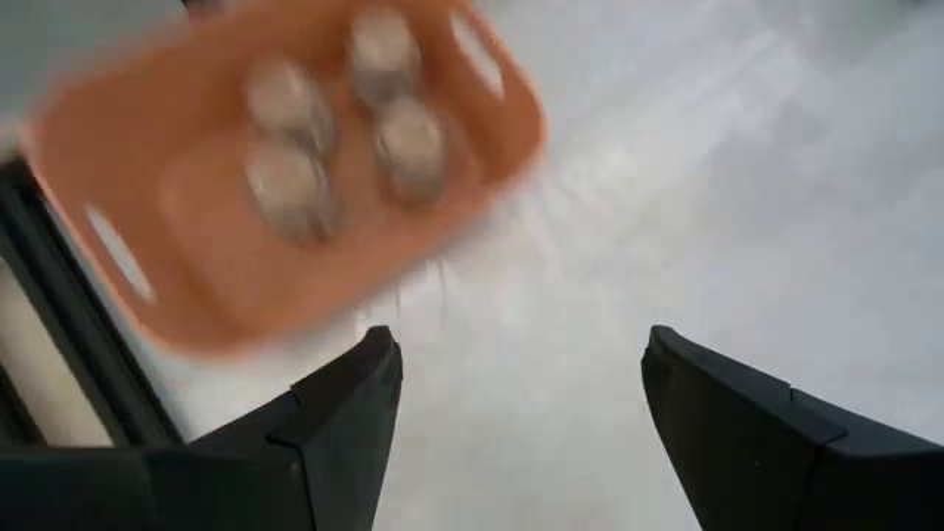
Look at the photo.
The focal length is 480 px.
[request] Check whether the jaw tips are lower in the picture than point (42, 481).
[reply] No.
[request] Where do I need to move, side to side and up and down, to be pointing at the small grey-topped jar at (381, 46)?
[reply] Left: 0.061 metres, up: 0.081 metres.
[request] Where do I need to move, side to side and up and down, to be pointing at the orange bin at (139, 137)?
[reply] Left: 0.187 metres, up: 0.036 metres.
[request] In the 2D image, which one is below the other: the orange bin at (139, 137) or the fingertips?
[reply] The fingertips.
